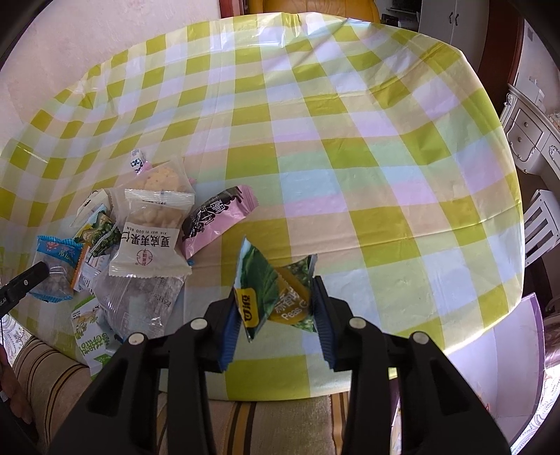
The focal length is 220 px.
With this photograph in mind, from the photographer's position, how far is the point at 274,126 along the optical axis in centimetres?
27.0

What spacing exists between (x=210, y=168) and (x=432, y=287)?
0.255 m

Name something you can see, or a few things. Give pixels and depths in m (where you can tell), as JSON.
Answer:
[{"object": "white cracker packet", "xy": [151, 238], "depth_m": 0.144}, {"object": "striped cushion", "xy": [280, 420]}, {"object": "pink packet", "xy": [217, 217], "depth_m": 0.168}, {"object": "green-and-white checked cloth", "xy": [350, 123], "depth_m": 0.263}, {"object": "green pea packet", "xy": [263, 277], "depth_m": 0.104}]

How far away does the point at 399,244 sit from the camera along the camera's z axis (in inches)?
6.66

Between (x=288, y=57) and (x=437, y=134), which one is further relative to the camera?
(x=288, y=57)

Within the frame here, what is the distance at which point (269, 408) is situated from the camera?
110 millimetres

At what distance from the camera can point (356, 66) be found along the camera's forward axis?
0.981ft

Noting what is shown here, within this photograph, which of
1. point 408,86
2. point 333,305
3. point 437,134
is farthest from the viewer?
point 408,86

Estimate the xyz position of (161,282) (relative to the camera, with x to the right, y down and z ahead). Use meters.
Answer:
(-0.086, 0.038, 0.138)

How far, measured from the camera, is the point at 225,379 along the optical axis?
121 millimetres

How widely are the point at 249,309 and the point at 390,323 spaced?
110mm

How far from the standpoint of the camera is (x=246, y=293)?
9.7cm

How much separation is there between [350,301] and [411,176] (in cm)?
16.7

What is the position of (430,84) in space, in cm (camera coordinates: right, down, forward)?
(21.9, -21.1, 19.8)

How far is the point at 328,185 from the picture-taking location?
0.682 feet

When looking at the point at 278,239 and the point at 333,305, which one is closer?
the point at 333,305

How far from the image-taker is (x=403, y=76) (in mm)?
234

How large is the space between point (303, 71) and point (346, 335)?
0.433 m
